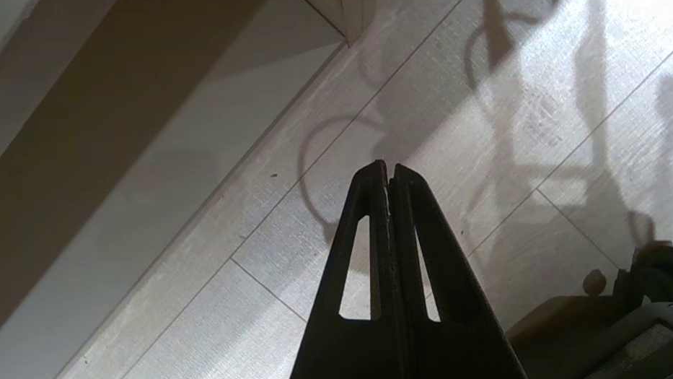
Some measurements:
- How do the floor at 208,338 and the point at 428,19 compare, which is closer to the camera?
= point at 428,19
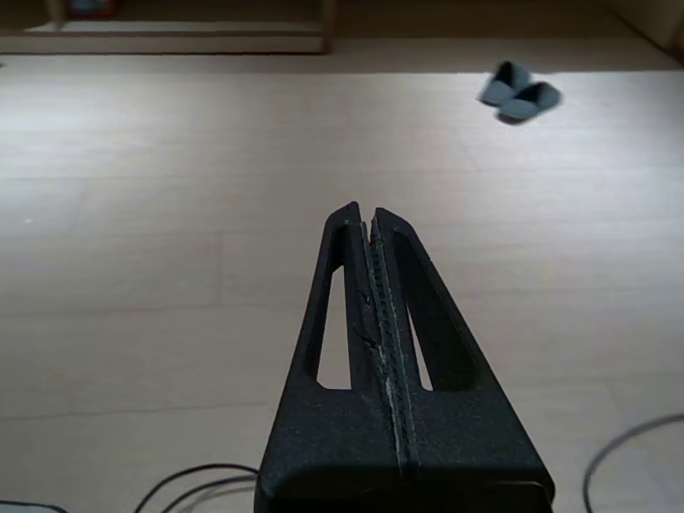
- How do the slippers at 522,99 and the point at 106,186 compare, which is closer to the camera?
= point at 106,186
